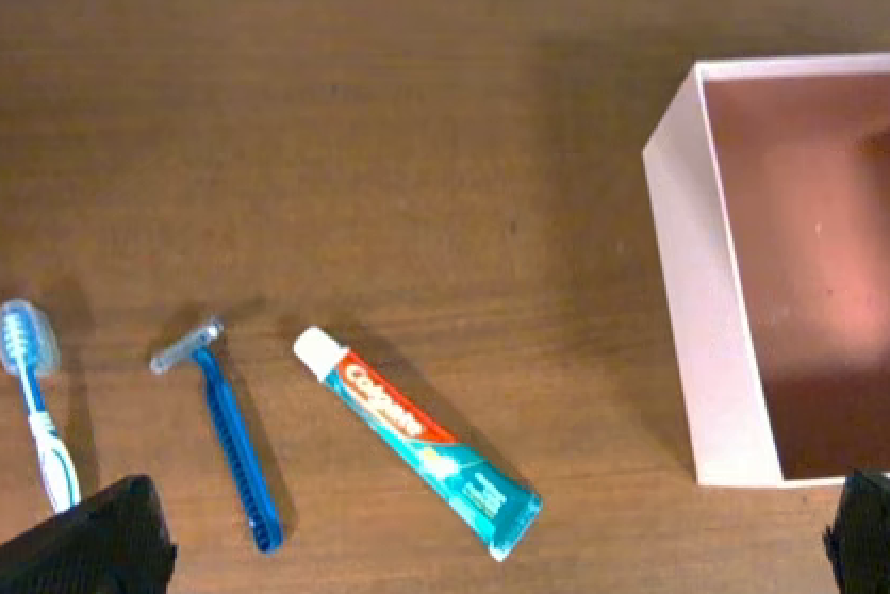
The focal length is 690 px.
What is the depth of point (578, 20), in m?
0.43
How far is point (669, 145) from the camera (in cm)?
35.7
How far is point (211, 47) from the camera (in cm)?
40.9
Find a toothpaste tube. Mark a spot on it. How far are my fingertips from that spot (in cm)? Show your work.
Where the fingertips would meet: at (499, 510), depth: about 9.5 cm
Toothpaste tube: at (497, 507), depth: about 33.3 cm
Ahead = object depth - fingertip depth = 33.3 - 9.5 = 23.8 cm
Right of the fingertips: about -0.3 cm
Down from the fingertips: about 8.3 cm
Straight-line distance = sqrt(ahead^2 + right^2 + down^2) = sqrt(23.8^2 + (-0.3)^2 + 8.3^2) = 25.2 cm
